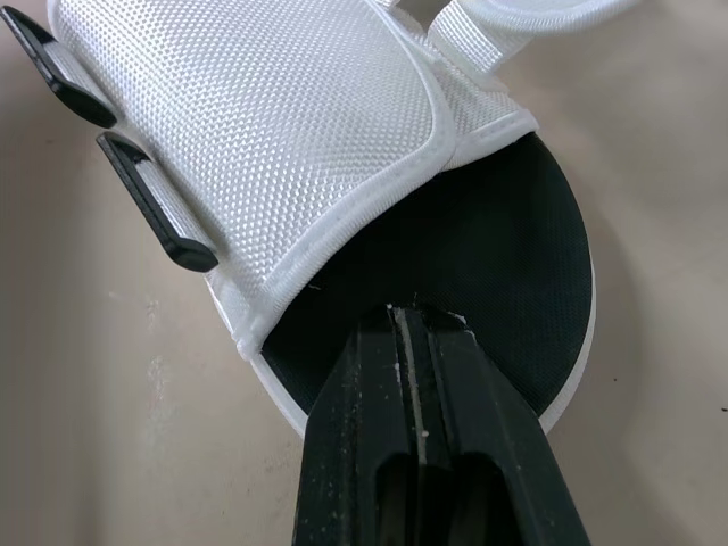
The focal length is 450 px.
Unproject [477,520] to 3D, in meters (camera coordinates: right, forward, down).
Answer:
(0.015, 0.057, 0.032)

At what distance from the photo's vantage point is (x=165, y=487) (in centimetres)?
11.2

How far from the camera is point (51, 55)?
0.098 m

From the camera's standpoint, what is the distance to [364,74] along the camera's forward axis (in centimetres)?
10.1

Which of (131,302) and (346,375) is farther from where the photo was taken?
(131,302)

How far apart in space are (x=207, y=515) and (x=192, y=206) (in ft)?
0.247

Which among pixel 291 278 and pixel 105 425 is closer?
pixel 291 278

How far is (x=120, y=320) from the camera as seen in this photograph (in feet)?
0.433

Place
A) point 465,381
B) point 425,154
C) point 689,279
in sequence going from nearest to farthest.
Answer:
point 465,381 < point 425,154 < point 689,279

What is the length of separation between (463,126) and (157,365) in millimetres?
105

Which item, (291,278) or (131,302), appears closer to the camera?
(291,278)

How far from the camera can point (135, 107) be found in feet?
0.329

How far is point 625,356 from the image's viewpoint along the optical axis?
4.71 inches

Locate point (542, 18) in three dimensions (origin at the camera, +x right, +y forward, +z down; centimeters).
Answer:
(4.2, 10.3, -6.0)

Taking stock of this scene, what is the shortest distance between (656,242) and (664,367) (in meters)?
0.040

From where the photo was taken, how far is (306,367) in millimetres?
92

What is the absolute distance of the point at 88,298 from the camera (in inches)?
5.32

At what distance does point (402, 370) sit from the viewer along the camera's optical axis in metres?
0.066

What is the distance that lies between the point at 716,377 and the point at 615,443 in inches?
1.34

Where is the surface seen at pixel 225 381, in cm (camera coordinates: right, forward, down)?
(-3.8, 12.2, 3.0)

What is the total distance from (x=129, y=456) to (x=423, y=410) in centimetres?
9.5

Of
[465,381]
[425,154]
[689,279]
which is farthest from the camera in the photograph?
[689,279]
